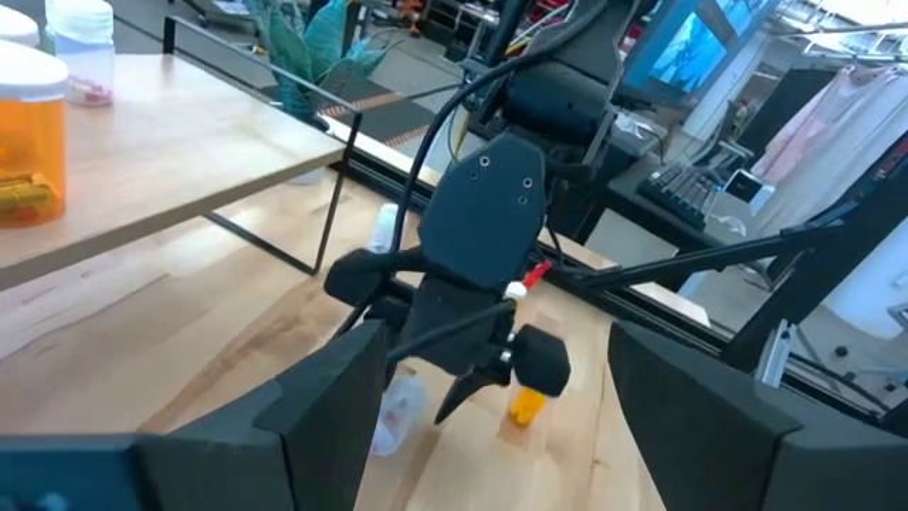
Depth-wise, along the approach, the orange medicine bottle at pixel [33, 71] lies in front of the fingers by 10cm.
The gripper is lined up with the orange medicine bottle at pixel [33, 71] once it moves 18cm to the left and 6cm up.
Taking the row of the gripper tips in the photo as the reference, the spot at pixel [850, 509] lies below it.
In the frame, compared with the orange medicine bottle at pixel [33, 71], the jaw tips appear lower.
